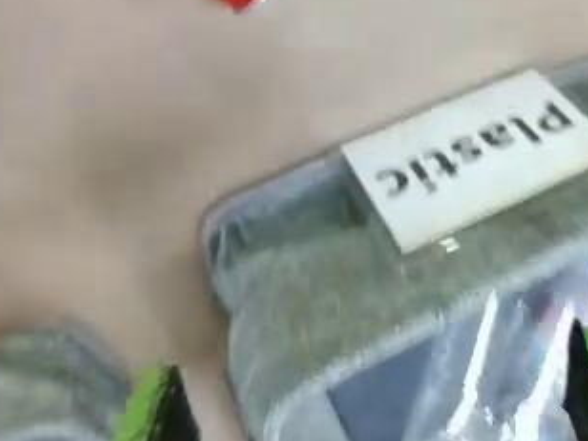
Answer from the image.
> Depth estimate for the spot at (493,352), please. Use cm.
Approx. 38.6 cm.
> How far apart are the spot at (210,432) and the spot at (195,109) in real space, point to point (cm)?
Approx. 18.3 cm.
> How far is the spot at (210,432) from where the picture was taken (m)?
Approx. 0.378 m.
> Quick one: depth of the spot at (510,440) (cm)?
Approx. 40.0 cm.
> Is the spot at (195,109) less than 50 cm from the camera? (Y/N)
Y.
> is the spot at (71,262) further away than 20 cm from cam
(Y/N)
Y.
